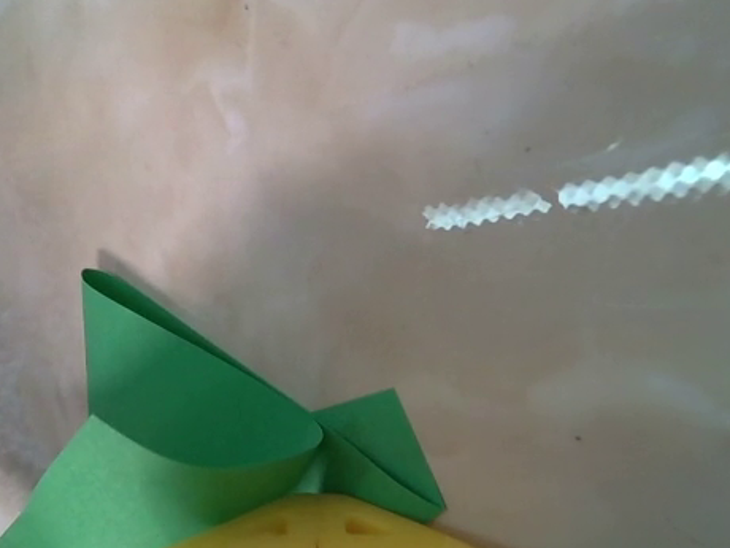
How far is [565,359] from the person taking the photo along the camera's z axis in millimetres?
67

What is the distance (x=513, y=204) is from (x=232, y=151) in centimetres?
4.2

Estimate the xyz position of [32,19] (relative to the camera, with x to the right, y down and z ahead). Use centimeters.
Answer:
(-6.1, -4.7, 11.1)

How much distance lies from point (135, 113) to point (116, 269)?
0.030 metres

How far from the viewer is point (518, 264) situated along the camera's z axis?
0.068m

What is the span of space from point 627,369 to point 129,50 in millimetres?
84

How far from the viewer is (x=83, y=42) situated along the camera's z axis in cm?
10.4

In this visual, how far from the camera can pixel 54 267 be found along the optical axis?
128mm

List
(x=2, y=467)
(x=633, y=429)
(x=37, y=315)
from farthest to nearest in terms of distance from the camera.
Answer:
(x=2, y=467)
(x=37, y=315)
(x=633, y=429)

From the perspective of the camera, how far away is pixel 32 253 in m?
0.132

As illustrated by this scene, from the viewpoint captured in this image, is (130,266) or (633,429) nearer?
(633,429)

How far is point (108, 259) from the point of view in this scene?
0.114 m

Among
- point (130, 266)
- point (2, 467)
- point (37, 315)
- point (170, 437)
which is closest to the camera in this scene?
point (170, 437)

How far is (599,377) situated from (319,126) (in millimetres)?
44

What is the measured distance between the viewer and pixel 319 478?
0.087 m

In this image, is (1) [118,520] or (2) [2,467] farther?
(2) [2,467]

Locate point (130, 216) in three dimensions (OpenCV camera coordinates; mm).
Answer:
(-41, -10, 107)

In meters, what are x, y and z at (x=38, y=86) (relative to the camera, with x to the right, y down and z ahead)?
(-0.062, -0.036, 0.115)

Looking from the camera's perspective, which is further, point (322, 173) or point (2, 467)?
point (2, 467)

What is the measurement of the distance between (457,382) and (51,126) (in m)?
0.091

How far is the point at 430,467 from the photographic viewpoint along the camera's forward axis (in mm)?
81

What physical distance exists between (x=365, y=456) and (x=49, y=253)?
0.085 m

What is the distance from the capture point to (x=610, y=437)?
6.6 cm
